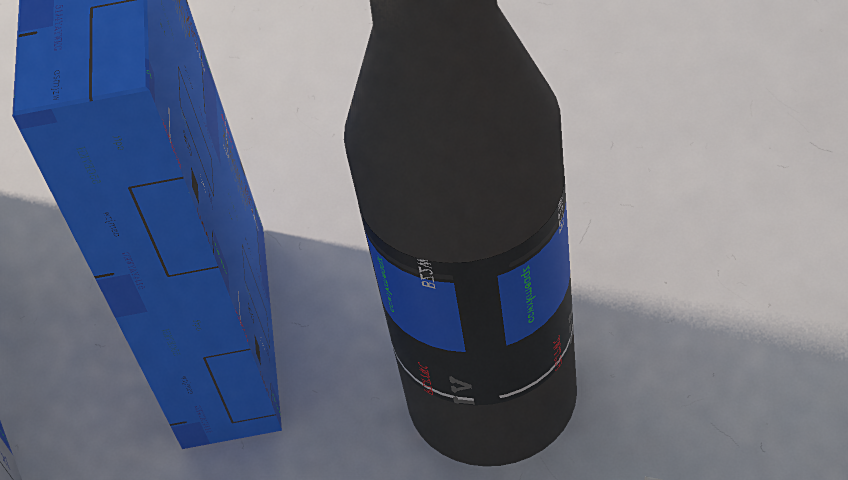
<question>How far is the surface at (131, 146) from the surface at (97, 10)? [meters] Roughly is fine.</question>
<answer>0.04</answer>
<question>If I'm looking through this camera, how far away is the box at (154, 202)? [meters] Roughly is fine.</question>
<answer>0.39</answer>
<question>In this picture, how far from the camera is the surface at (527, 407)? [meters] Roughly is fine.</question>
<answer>0.45</answer>
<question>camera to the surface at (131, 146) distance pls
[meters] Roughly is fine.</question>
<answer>0.37</answer>
